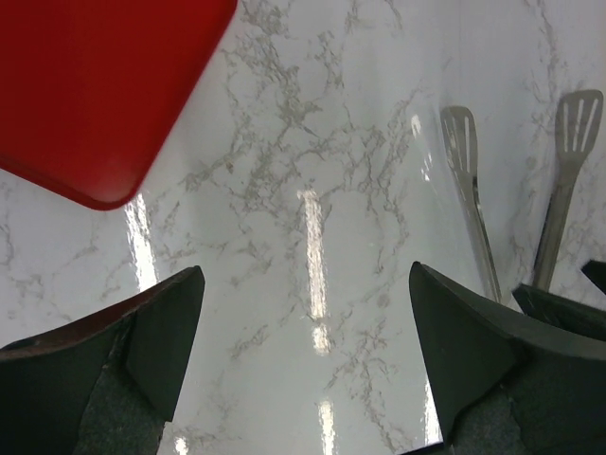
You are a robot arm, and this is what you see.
camera range gap the spot at pixel 440,118 over the spot at pixel 490,369: 9.3 inches
the lid located at 96,85 depth (from camera): 9.6 inches
the spot at pixel 490,369 / the lid located at 96,85 distance: 10.8 inches
